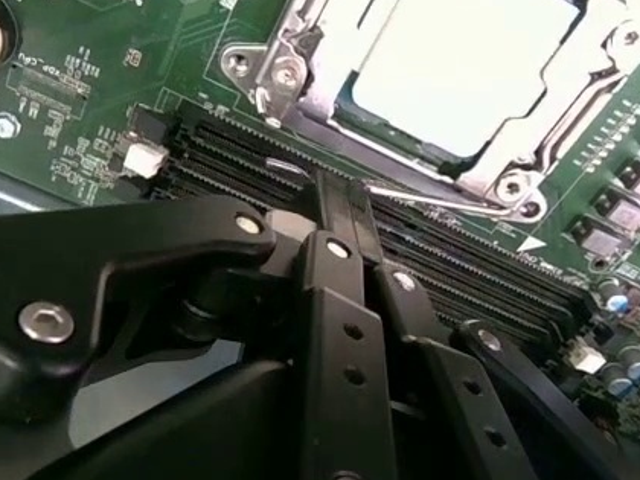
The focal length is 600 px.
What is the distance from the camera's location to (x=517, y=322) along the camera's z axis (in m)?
0.202

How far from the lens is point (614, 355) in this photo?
21.2 cm

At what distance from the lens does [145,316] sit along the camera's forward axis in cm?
10.0

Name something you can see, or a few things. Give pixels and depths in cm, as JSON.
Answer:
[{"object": "cpu cover", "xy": [323, 29], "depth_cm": 14.7}]

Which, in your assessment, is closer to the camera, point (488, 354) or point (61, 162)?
point (488, 354)

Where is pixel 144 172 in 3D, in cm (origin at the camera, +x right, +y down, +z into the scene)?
(-4.6, -1.8, 15.5)

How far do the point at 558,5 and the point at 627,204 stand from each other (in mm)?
62

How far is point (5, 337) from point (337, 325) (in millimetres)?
46

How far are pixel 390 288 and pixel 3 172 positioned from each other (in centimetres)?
12.7

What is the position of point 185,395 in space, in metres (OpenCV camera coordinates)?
(-0.018, 0.020, 0.077)

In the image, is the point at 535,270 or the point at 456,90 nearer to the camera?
the point at 456,90

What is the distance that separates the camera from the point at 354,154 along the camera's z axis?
6.74 inches

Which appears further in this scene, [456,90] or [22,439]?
[456,90]

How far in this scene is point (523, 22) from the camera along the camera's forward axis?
0.145 meters

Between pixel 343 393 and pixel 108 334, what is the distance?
38 mm

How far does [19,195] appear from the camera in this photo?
174mm

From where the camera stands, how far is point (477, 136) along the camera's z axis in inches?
6.35

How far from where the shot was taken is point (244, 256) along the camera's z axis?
10.5 centimetres
